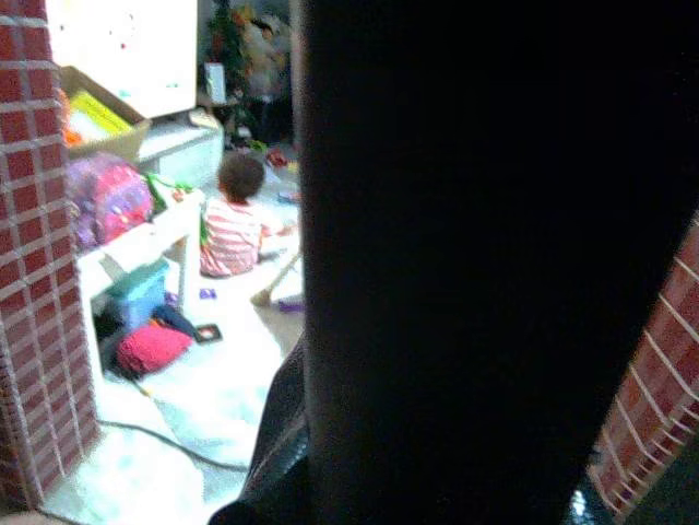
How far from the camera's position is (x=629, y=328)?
57mm

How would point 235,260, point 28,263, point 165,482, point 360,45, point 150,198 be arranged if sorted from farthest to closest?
point 235,260
point 150,198
point 165,482
point 28,263
point 360,45

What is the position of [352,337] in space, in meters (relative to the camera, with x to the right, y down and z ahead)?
(0.001, 0.011, 0.063)

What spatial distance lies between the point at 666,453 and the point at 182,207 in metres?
1.037

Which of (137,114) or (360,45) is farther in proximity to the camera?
(137,114)

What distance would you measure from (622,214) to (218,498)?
3.217 feet

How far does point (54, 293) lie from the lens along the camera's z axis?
0.703 m

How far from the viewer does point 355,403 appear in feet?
0.217

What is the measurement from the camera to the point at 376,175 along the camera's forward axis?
0.052 meters

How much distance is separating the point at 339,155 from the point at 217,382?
1157 millimetres

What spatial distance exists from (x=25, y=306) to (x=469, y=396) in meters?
0.773

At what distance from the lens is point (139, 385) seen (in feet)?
3.494

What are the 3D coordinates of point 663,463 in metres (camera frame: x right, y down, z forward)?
(0.353, 0.229, 0.493)

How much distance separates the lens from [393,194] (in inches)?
2.07

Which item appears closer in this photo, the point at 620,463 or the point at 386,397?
the point at 386,397

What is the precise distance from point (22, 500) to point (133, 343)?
0.377 m

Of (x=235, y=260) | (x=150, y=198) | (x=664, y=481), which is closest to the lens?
(x=664, y=481)

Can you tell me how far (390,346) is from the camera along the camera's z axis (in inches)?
2.39

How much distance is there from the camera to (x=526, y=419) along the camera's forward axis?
0.061 meters

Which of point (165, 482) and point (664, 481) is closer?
point (664, 481)

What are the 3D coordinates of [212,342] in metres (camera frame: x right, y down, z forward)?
(-0.380, 0.235, 1.233)

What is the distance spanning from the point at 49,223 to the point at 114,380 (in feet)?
1.798

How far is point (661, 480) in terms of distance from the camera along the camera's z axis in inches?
19.72
